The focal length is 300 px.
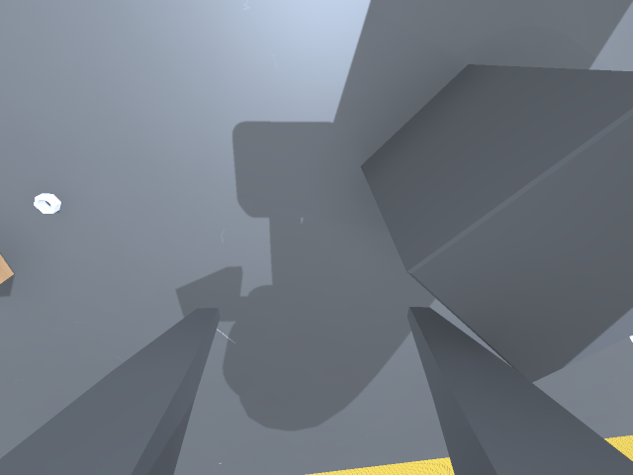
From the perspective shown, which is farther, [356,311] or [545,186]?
[356,311]

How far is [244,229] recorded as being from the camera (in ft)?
0.58

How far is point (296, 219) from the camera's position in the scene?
17.5 centimetres

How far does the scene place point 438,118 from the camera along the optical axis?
12.4 centimetres

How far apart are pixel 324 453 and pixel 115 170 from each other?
0.32 m

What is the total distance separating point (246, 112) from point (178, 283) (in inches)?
4.68

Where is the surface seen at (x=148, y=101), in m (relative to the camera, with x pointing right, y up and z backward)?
(-0.079, 0.064, -0.142)

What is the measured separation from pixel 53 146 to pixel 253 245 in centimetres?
11.1

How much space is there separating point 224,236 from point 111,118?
0.08 meters

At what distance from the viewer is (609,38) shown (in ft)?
0.43

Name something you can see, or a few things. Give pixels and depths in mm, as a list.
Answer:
- nut (45, 206): 167 mm
- box (519, 208): 70 mm

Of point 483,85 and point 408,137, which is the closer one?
point 483,85

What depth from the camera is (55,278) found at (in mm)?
195

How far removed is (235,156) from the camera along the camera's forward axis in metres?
0.16

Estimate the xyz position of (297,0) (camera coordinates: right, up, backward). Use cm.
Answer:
(-0.8, 9.7, -12.4)

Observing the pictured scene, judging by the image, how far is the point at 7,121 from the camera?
0.15 metres

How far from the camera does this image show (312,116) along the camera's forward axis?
0.480 ft
